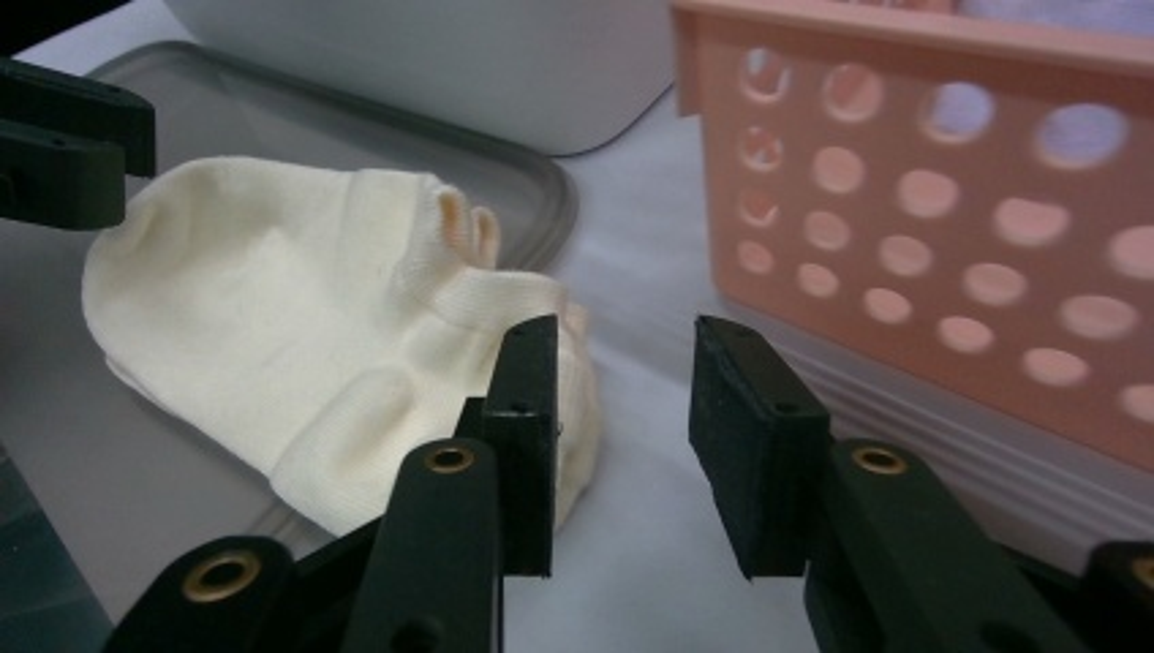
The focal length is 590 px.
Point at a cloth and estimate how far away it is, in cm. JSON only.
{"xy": [303, 306], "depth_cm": 15.4}
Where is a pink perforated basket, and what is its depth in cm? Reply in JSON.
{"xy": [926, 137], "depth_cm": 9.1}
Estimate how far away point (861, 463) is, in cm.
6.9
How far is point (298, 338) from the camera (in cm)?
14.7
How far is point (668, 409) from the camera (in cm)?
14.2
